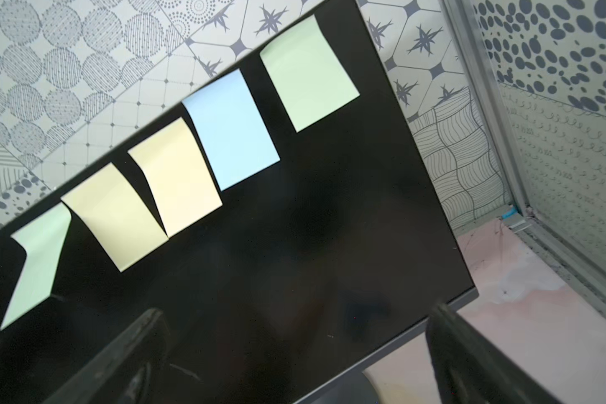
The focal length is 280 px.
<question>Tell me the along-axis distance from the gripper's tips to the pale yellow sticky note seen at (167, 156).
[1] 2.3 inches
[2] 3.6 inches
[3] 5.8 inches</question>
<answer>3</answer>
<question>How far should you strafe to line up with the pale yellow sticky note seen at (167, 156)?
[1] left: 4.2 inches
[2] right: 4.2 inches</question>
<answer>1</answer>
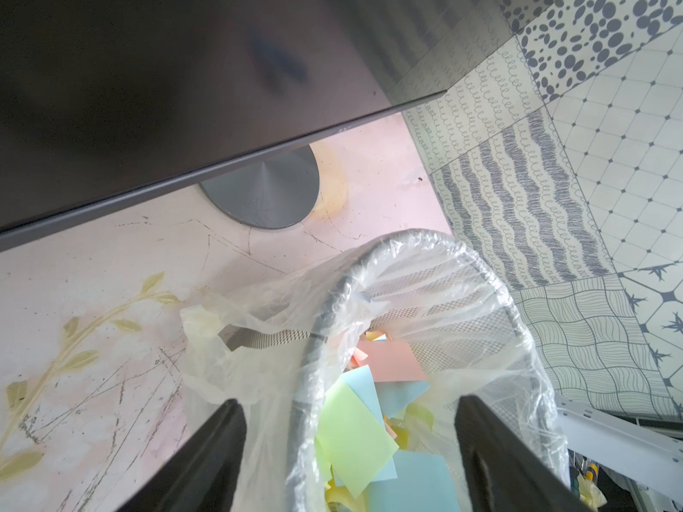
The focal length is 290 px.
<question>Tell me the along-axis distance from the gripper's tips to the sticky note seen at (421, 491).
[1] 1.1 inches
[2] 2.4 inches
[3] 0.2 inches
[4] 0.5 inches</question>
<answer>2</answer>
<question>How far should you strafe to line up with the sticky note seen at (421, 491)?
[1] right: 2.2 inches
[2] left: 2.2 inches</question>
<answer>1</answer>
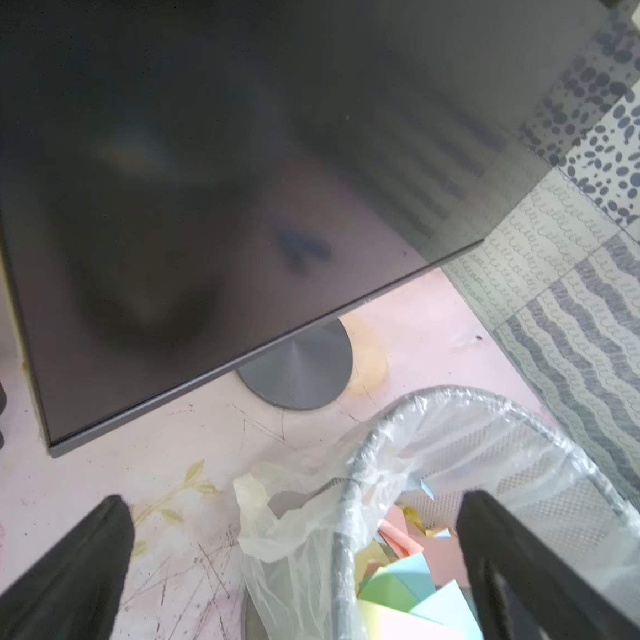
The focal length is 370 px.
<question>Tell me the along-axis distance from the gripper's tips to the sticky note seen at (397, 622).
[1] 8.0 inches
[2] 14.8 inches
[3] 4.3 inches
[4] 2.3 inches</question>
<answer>4</answer>
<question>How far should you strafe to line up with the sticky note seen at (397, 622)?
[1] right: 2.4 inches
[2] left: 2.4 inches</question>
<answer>1</answer>
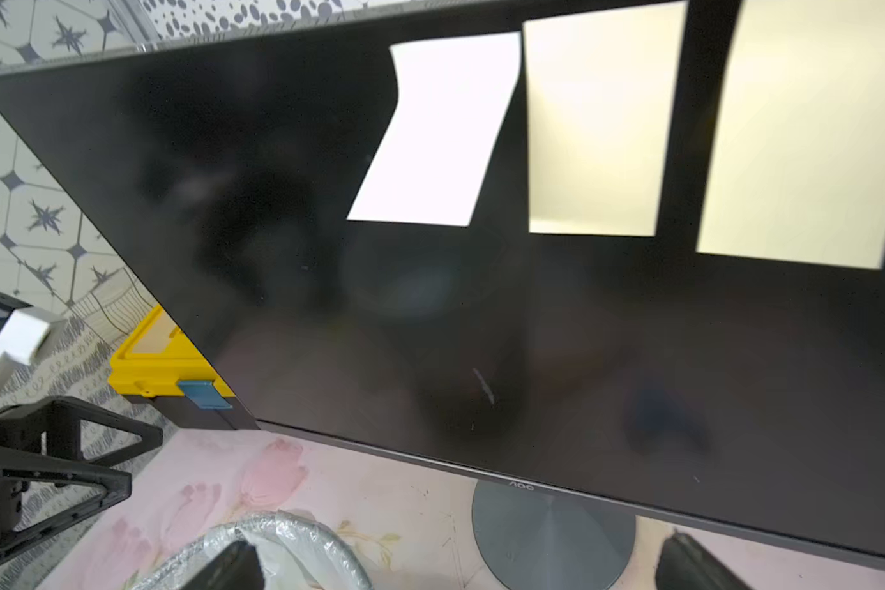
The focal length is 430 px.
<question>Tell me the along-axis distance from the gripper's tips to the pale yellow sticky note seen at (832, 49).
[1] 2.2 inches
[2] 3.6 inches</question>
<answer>2</answer>
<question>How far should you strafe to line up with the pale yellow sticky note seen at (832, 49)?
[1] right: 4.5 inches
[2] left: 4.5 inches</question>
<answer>1</answer>
